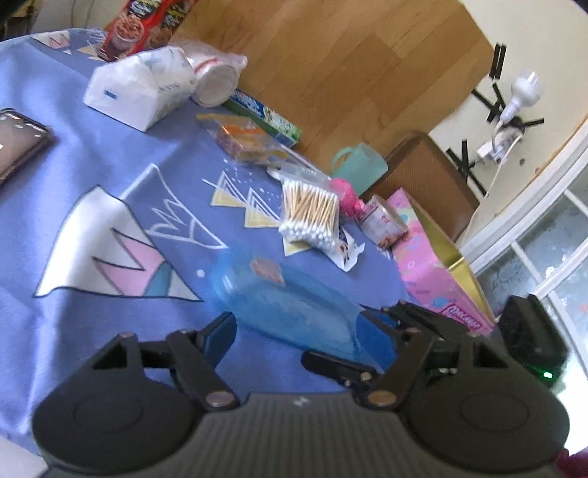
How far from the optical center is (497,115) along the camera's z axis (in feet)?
1.66

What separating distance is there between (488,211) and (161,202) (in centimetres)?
88.0

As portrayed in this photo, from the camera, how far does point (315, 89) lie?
19.44 inches

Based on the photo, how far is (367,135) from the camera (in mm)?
566

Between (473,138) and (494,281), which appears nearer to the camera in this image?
(473,138)

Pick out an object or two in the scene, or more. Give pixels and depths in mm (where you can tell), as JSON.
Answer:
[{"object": "small can", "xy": [382, 221], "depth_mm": 420}, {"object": "pink box", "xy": [434, 272], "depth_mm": 348}, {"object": "phone", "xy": [18, 143]}, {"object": "white tissue pack", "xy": [136, 92], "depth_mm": 188}, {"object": "green box", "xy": [265, 118], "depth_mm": 464}, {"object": "teal cup", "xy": [358, 166], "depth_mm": 512}]

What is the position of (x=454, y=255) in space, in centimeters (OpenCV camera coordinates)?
(40.2, 0.6, 63.9)

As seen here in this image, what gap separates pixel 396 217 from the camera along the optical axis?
44.4cm

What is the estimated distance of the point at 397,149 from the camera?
566 mm

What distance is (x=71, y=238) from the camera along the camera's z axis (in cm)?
11.0

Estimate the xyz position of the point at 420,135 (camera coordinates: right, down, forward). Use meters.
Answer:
(0.277, -0.273, 0.548)

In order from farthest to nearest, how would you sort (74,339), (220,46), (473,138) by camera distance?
(473,138) → (220,46) → (74,339)

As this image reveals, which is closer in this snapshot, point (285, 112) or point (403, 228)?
point (403, 228)

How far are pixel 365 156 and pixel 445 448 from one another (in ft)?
1.70

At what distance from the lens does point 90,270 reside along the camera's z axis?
11.3cm

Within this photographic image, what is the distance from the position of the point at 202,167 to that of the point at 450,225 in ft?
2.23

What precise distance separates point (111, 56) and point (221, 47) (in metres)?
0.23

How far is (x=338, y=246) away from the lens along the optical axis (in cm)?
30.2
